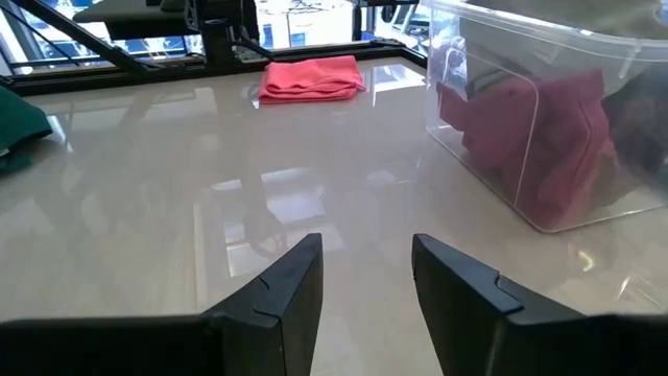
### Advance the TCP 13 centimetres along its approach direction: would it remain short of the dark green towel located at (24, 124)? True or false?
true

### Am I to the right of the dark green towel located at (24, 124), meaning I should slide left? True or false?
true

